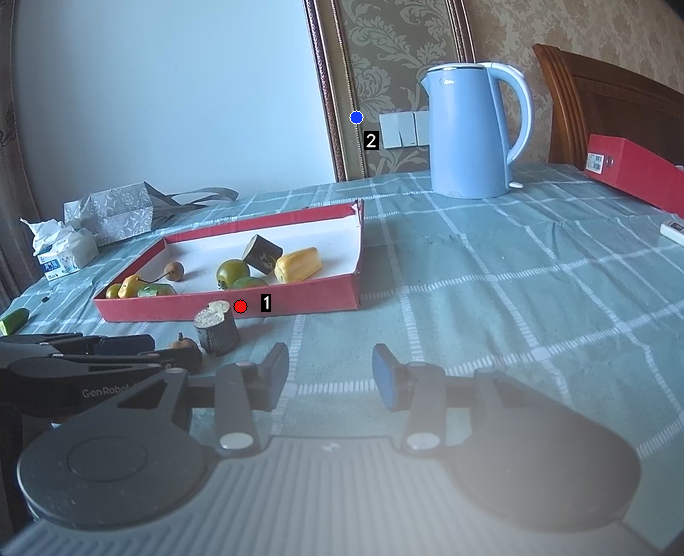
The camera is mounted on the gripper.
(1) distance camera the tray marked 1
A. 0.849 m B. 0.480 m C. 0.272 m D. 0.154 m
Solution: C
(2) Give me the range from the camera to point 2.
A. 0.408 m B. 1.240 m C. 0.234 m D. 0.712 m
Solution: D
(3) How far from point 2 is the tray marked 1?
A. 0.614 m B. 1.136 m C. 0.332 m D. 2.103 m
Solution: A
